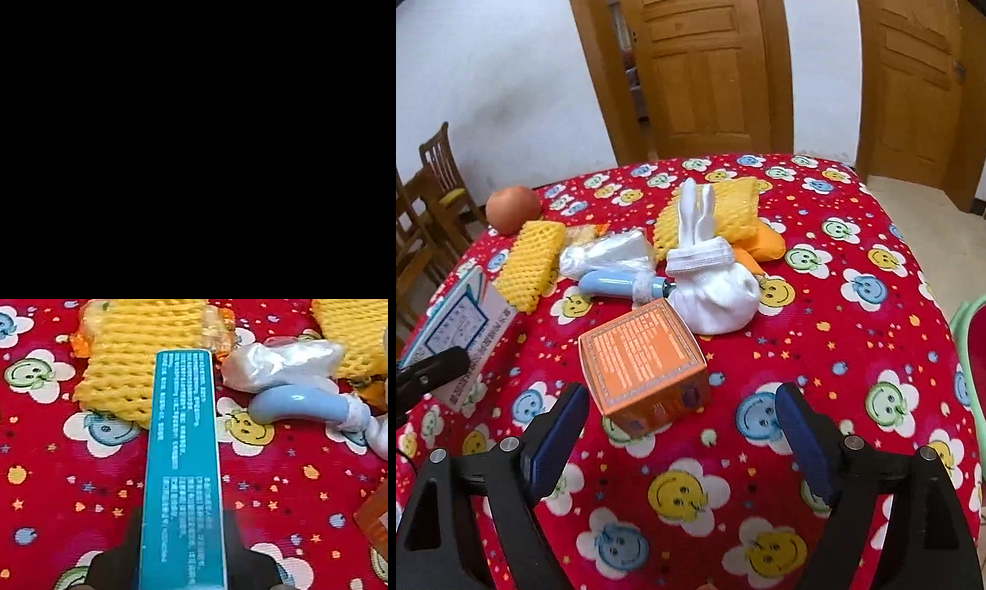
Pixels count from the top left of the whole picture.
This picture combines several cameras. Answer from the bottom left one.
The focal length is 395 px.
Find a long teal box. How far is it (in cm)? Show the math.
Location: (182, 470)
Endpoints: (143, 497), (222, 504)
Apparent size = √((222 − 143)² + (504 − 497)²) = 79 px
Actual size ≈ 1.9 cm
Depth = focal length × actual size ÷ apparent size = 395 × 1.9 ÷ 79 = 9.5 cm
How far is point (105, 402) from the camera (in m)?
0.187
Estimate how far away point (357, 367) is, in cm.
23.5
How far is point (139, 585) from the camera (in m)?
0.082
